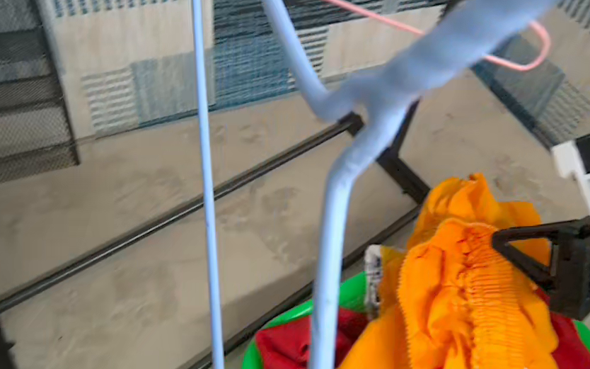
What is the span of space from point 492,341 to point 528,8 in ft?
1.431

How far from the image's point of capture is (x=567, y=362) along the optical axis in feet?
1.606

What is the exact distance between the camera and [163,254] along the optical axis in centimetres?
60.7

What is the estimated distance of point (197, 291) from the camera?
587 mm

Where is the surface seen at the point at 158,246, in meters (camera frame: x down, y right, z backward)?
(0.070, -0.170, -0.612)

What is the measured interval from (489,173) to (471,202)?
26.5 cm

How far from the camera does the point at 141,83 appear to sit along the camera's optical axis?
74.8cm

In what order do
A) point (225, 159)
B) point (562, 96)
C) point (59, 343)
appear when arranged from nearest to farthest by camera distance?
point (59, 343) < point (225, 159) < point (562, 96)

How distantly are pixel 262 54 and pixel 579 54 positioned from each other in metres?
0.542

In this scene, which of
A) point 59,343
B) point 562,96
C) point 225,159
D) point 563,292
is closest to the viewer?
point 563,292

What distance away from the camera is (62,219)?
0.617 metres

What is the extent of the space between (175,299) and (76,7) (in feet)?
1.236

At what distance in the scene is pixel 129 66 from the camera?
73.5cm

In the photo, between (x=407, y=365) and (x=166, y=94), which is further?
(x=166, y=94)

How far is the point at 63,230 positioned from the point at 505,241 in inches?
20.19

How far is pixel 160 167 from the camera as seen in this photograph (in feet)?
2.202

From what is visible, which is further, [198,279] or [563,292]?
[198,279]

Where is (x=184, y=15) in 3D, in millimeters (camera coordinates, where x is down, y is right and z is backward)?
(-240, -164, -708)

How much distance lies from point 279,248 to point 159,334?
170 mm

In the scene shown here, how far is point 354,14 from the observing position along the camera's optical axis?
0.856m

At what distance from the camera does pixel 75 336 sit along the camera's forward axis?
54.8 centimetres

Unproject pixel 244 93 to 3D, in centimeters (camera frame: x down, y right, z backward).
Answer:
(-15.3, -8.8, -83.2)

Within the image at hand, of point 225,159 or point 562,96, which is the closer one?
point 225,159
